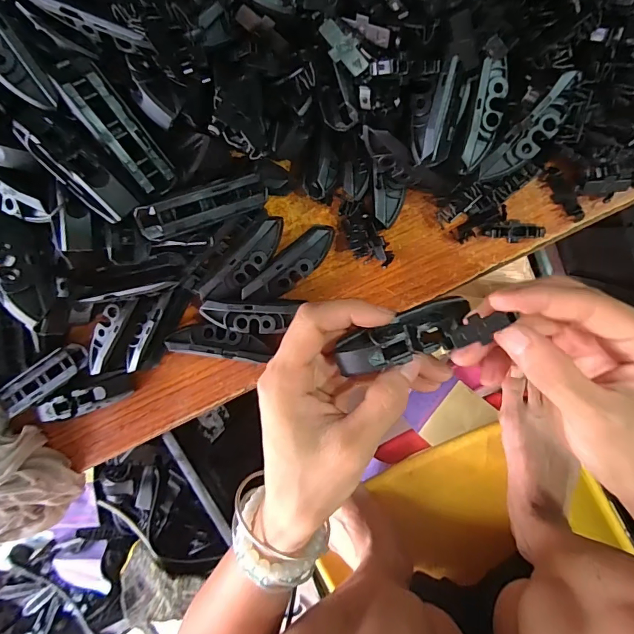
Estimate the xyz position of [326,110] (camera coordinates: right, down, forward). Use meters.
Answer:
(0.005, -0.107, 0.196)

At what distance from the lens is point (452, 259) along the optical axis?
0.25 meters

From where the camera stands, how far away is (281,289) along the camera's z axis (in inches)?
10.31

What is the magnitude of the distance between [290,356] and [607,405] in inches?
5.43

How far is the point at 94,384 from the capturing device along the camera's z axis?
0.29 metres

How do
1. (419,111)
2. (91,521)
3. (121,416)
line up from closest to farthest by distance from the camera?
(419,111) → (121,416) → (91,521)

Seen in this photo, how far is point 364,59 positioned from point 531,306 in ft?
0.44

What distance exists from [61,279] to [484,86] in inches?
10.69

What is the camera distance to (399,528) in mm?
499

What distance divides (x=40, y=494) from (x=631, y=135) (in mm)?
439

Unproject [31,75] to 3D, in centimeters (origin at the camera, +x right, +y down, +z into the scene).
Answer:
(-13.6, -11.6, 18.9)

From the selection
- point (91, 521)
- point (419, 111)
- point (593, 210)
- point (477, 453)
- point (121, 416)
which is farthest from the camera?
point (91, 521)

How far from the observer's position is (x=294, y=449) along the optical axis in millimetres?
199

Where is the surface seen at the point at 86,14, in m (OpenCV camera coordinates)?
(-0.099, -0.132, 0.166)

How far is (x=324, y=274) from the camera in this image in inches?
10.50

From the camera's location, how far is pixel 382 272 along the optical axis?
10.26 inches

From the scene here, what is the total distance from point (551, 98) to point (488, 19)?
2.14 inches

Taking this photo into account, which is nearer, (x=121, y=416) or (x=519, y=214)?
(x=519, y=214)

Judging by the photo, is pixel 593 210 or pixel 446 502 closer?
pixel 593 210

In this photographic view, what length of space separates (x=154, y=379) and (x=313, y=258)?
0.478 feet

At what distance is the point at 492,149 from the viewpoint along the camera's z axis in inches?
8.09

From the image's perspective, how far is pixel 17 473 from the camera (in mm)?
310
